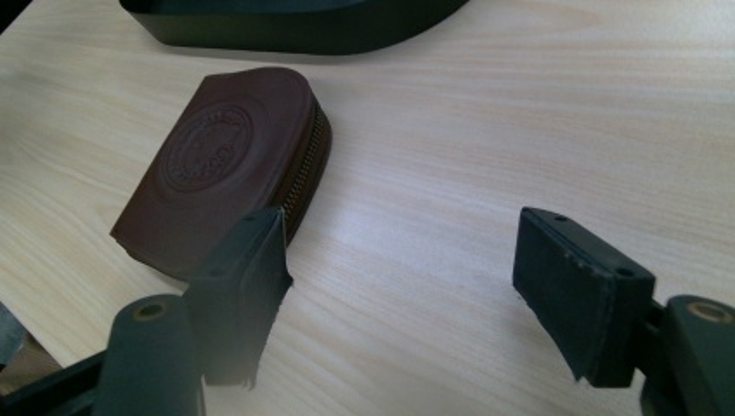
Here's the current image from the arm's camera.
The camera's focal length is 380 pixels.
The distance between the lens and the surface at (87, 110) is 11 inches.
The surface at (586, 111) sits 6 inches from the camera.
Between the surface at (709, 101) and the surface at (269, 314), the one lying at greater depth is the surface at (709, 101).
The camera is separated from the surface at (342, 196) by 7 inches.
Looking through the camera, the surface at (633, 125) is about 5 inches away.
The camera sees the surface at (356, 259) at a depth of 6 inches.
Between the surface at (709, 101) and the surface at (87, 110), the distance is 15 inches.
